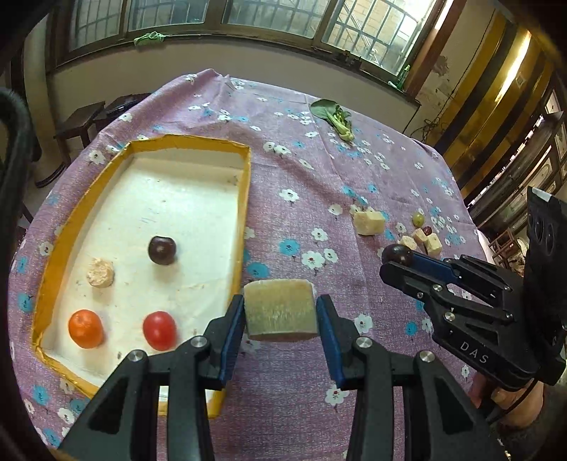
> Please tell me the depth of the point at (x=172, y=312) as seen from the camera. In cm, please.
The point at (x=172, y=312) sits about 17.3 centimetres away.
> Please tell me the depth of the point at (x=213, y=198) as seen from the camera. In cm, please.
The point at (x=213, y=198) sits about 25.5 centimetres away.
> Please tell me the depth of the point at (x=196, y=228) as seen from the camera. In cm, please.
The point at (x=196, y=228) sits about 22.7 centimetres away.
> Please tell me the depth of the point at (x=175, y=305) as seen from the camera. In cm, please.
The point at (x=175, y=305) sits about 17.8 centimetres away.
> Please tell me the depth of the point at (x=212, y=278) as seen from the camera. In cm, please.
The point at (x=212, y=278) sits about 20.1 centimetres away.
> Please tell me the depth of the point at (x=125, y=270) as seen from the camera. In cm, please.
The point at (x=125, y=270) sits about 17.8 centimetres away.
